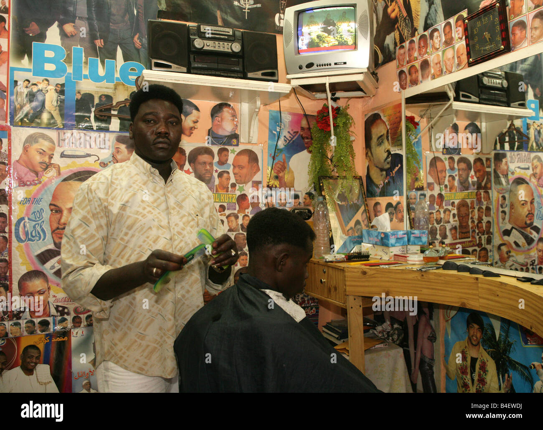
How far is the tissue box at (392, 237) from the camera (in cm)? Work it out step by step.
Endpoints: (380, 239), (407, 237)
Actual span ~ 16.0 cm
Span in pixels = sqrt((407 - 380)**2 + (239 - 237)**2) = 27 px
Focal length ~ 360 px
Depth = focal length * actual span / span in pixels = 360 * 16.0 / 27 = 213.3 cm
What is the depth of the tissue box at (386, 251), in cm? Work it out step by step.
Endpoints: (365, 249), (406, 250)
Actual span ~ 24.2 cm
Span in pixels = sqrt((406 - 365)**2 + (250 - 249)**2) = 41 px
Depth = focal length * actual span / span in pixels = 360 * 24.2 / 41 = 212.5 cm
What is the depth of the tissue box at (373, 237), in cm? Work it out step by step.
Endpoints: (362, 236), (380, 236)
Actual span ~ 11.6 cm
Span in pixels = 380 - 362 = 18 px
Depth = focal length * actual span / span in pixels = 360 * 11.6 / 18 = 232.0 cm
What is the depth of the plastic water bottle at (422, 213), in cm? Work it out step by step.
Endpoints: (421, 192), (421, 229)
Actual span ~ 23.2 cm
Span in pixels = 229 - 192 = 37 px
Depth = focal length * actual span / span in pixels = 360 * 23.2 / 37 = 225.7 cm
